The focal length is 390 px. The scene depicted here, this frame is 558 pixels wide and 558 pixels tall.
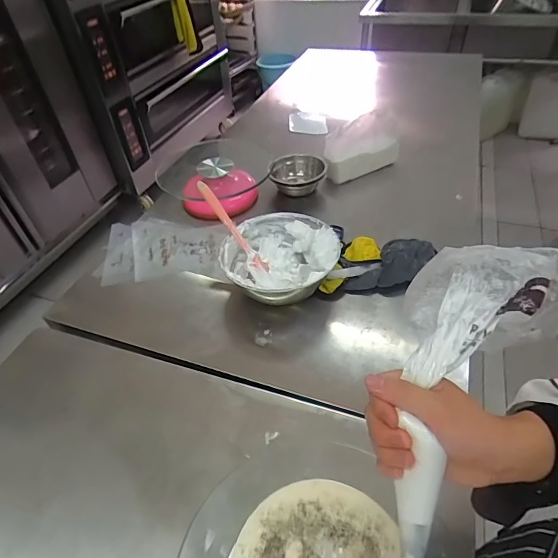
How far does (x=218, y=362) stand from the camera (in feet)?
2.22

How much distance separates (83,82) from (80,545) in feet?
5.76

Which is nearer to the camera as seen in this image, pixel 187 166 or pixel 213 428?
pixel 213 428

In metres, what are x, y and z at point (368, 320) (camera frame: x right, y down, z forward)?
(0.166, 0.078, 0.728)

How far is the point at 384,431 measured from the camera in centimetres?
30.6

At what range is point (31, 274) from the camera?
1.75 m

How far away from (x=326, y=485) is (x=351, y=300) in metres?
0.44

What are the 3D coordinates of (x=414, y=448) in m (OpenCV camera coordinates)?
(0.103, 0.129, 0.299)

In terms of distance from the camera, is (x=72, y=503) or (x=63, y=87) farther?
(x=63, y=87)

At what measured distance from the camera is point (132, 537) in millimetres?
503

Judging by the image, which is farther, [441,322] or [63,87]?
[63,87]

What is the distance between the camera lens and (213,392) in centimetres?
64.3

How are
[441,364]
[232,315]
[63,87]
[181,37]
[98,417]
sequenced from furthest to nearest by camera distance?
[181,37] → [63,87] → [232,315] → [98,417] → [441,364]

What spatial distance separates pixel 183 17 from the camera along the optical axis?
1882 millimetres

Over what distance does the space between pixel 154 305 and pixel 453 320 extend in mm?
610

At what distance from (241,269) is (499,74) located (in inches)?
96.51

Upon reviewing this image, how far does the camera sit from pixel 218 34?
2.25 metres

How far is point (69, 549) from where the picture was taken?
1.609 ft

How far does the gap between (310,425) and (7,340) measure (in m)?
1.67

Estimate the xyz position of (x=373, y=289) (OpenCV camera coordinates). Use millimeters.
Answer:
(182, 20, 757)

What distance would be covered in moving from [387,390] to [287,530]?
149 millimetres

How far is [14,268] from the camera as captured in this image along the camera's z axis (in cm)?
166.6

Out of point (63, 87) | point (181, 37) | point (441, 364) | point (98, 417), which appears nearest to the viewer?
point (441, 364)
